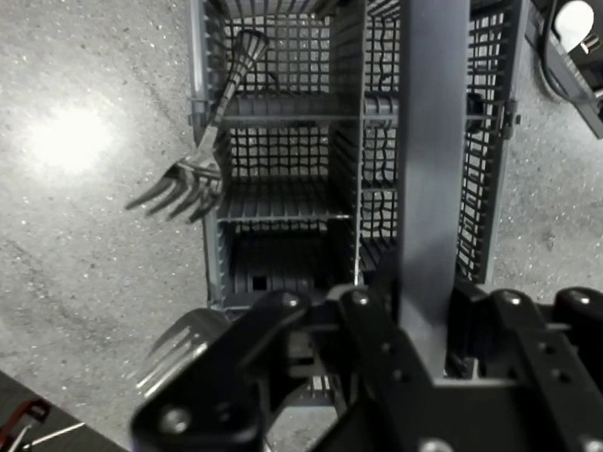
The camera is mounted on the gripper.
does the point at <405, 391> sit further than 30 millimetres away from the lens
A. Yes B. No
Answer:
A. Yes
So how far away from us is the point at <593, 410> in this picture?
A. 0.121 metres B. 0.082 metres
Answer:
B. 0.082 metres
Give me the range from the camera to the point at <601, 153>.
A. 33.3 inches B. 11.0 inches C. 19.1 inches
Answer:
C. 19.1 inches
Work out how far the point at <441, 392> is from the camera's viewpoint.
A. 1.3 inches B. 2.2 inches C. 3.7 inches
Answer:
C. 3.7 inches
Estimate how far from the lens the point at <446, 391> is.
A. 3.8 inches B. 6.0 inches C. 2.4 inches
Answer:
A. 3.8 inches
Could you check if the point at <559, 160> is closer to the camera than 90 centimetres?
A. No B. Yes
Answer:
B. Yes
